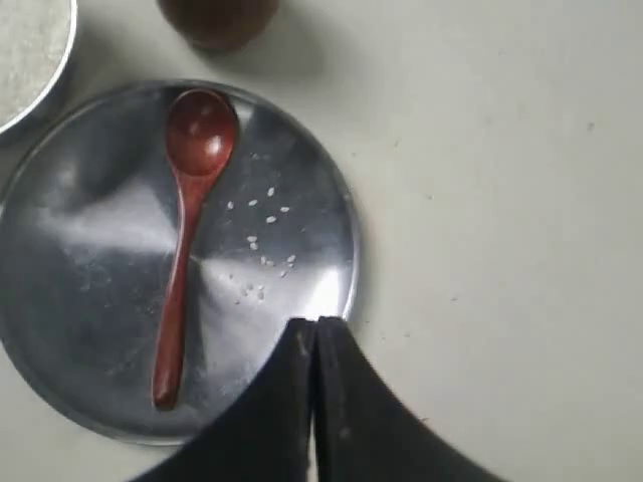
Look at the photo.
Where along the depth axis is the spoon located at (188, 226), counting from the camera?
0.284 m from the camera.
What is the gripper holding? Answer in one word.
Nothing
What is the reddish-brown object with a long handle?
A spoon
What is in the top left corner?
It is a container filled with white grains that look like rice.
